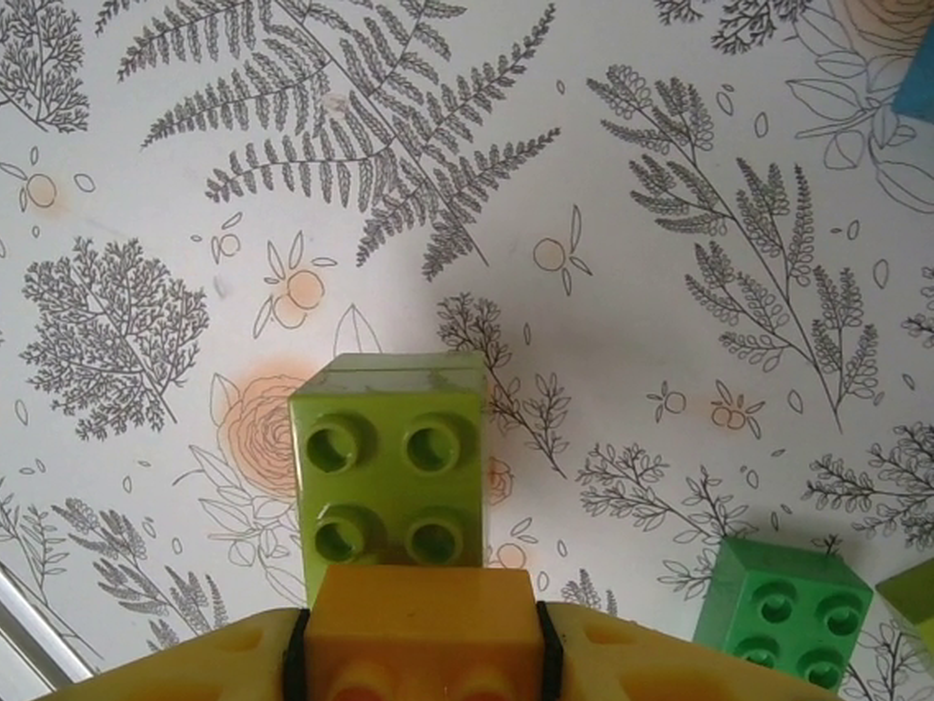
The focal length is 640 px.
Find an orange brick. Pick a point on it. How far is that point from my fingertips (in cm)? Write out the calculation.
Where the fingertips would meet: at (421, 637), depth ≈ 9.3 cm
Orange brick: at (425, 657), depth ≈ 8.0 cm
Forward = object depth − fingertip depth = 8.0 − 9.3 = -1.3 cm
Right of the fingertips ≈ 0.0 cm
Down from the fingertips ≈ -0.2 cm
Distance = √(forward² + right² + down²) = √((-1.3)² + 0.0² + (-0.2)²) = 1.3 cm
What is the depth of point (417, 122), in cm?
16.4
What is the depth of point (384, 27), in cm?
16.0
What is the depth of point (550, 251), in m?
0.167
